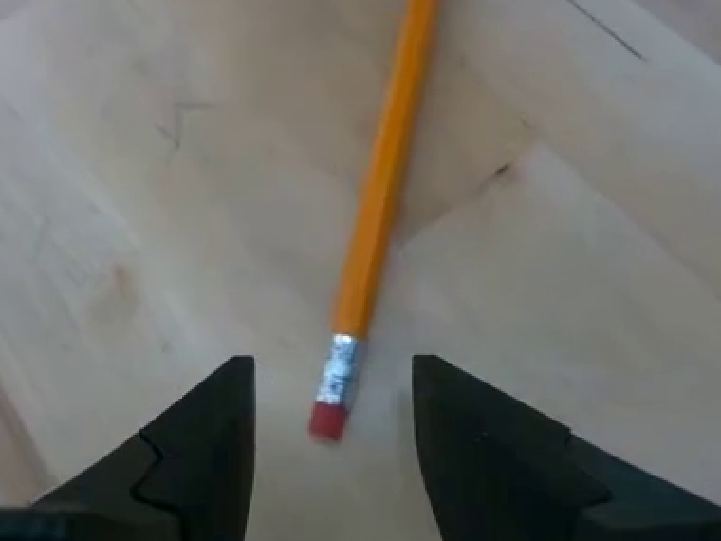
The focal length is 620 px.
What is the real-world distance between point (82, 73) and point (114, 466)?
4.92 inches

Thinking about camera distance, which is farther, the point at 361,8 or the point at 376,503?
the point at 361,8

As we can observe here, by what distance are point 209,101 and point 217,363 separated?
0.219ft

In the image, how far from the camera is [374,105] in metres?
0.151

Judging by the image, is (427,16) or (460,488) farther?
(427,16)

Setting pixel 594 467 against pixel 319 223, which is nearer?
pixel 594 467

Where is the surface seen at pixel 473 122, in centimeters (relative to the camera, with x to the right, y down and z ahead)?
(2.6, -3.5, 15.0)

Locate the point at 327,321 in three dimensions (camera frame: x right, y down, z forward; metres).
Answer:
(-0.008, 0.011, 0.132)

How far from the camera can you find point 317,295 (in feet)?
0.439

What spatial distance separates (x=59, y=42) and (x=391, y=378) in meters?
0.124

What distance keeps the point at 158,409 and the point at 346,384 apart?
0.040 m

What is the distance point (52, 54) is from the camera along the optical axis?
155 millimetres

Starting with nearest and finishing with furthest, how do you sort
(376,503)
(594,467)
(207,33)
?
(594,467) → (376,503) → (207,33)

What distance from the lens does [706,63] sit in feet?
0.517

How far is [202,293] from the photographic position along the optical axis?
0.133 metres

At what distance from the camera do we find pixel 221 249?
0.449 feet

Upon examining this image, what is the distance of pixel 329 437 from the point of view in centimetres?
12.4

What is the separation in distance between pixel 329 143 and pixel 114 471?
0.101 metres

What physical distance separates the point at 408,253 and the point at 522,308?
0.086ft

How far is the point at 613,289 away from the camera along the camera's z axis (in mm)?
137

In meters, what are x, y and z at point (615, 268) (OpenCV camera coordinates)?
(0.053, 0.000, 0.138)

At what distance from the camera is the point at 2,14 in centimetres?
16.0

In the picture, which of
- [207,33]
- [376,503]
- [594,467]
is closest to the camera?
[594,467]
